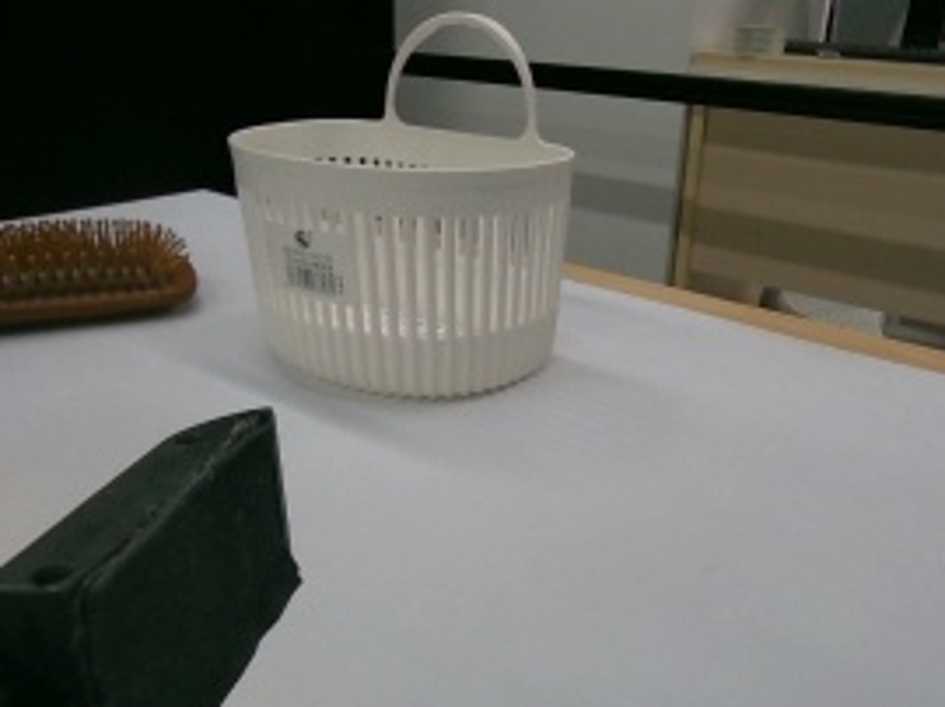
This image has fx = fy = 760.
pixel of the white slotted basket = (404, 264)
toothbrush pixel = no toothbrush in this image
